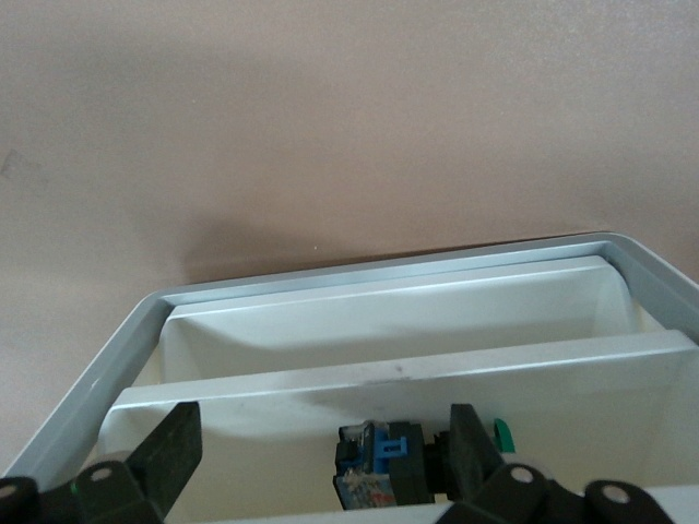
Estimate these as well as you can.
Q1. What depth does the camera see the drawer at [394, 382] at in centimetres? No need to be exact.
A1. 18 centimetres

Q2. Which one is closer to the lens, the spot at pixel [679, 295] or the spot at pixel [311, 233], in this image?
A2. the spot at pixel [679, 295]

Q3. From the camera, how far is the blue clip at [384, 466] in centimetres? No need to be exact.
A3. 18 centimetres

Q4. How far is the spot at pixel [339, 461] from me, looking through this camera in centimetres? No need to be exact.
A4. 19 centimetres

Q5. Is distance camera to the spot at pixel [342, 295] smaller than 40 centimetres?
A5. yes

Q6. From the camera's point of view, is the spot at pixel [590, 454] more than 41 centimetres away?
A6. no

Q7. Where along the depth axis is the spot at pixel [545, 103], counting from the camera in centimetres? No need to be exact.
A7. 21 centimetres

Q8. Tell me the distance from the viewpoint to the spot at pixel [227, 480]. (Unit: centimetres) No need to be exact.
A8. 22 centimetres

